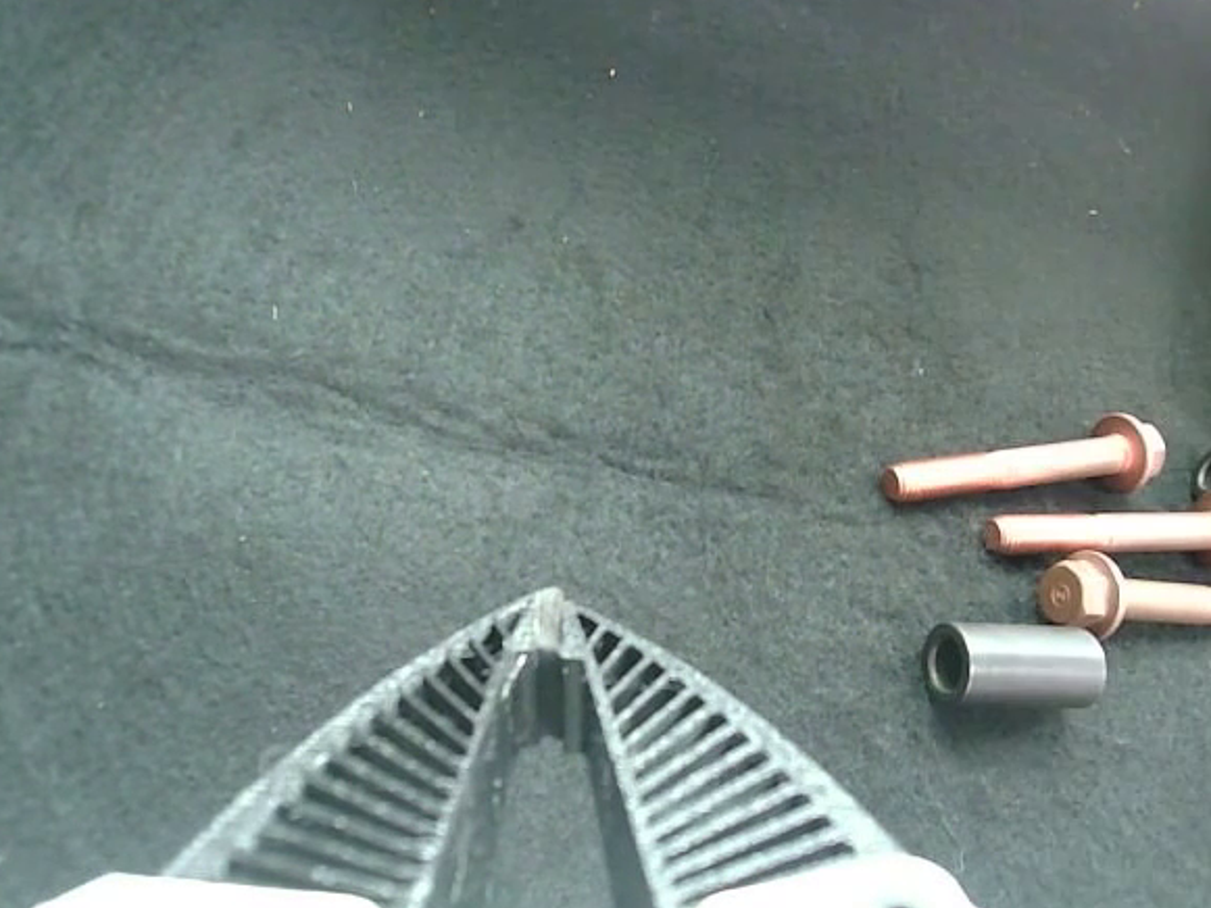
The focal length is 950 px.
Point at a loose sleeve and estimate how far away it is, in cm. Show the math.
Location: (1011, 665)
Opposite edges: (924, 663), (1105, 669)
Span in pixels = √((1105 − 924)² + (669 − 663)²) = 181 px
Physical span ≈ 3.6 cm
Distance from the camera = focal length × physical span / span in pixels = 950 × 3.6 / 181 = 18.9 cm
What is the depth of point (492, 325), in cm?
21.2
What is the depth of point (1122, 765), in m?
0.21
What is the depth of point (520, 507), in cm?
19.3
